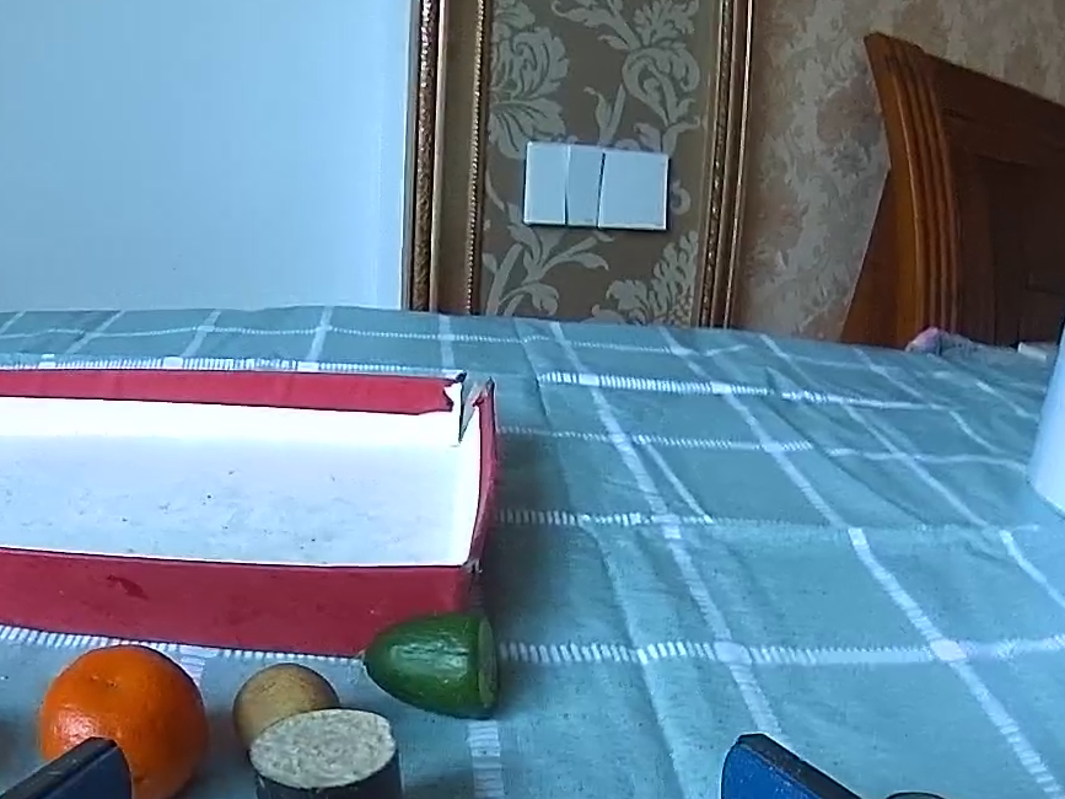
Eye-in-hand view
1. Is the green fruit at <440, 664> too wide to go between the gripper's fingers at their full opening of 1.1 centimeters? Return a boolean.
True
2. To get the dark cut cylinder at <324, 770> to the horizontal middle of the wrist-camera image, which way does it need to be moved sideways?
Right
